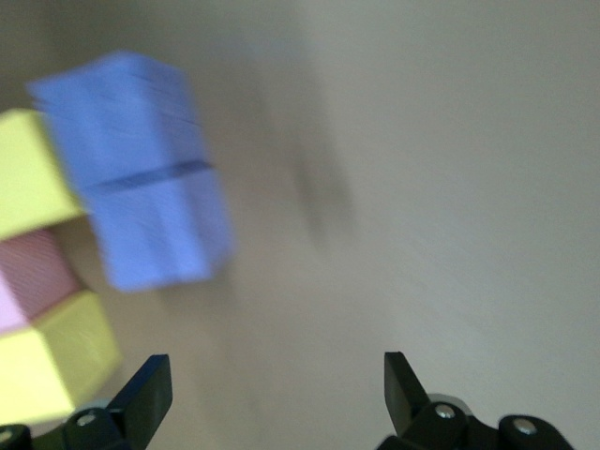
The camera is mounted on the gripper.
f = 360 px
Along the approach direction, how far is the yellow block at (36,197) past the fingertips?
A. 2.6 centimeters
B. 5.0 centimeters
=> B
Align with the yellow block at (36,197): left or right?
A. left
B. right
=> A
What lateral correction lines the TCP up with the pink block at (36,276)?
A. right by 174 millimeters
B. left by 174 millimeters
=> B
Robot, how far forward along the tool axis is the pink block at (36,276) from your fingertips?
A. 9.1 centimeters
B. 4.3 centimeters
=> A
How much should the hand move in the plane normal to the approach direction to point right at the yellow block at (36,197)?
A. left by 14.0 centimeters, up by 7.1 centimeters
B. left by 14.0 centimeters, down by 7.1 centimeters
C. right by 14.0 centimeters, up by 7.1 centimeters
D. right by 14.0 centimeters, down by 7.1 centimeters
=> A
